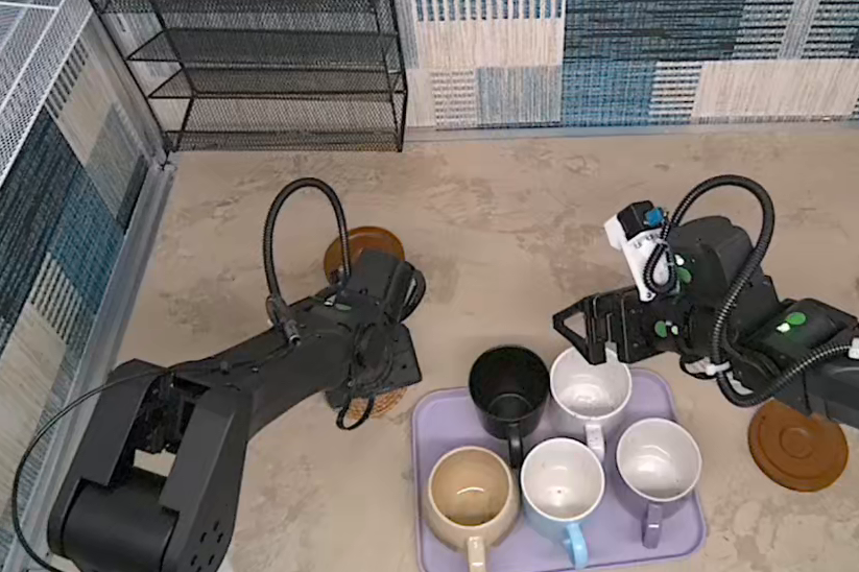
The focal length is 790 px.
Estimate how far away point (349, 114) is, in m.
1.228
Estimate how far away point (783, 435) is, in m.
0.912
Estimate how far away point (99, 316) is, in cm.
108.8
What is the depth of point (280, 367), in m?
0.579
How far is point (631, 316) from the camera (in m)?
0.740
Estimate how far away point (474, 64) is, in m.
1.177
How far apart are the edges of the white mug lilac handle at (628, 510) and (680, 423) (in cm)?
10.6
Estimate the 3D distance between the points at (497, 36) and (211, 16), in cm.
40.0
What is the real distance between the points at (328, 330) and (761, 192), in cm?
39.0
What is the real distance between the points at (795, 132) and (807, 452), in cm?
53.9
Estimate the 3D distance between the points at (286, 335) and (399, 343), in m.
0.279
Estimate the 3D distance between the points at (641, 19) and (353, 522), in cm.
75.3
